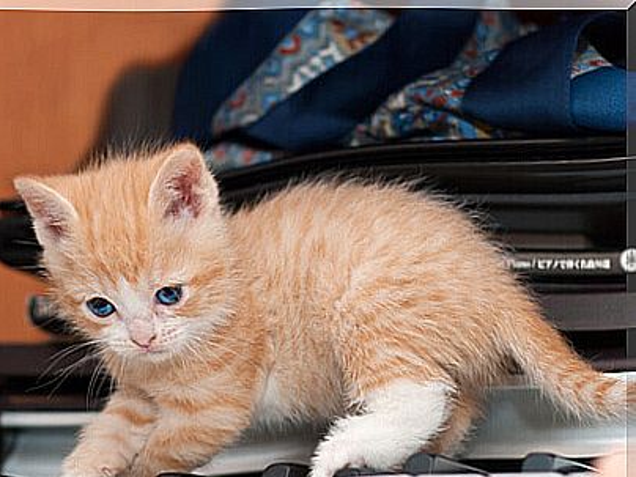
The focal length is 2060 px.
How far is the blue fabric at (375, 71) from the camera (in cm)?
92.8
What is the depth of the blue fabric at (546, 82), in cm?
82.5
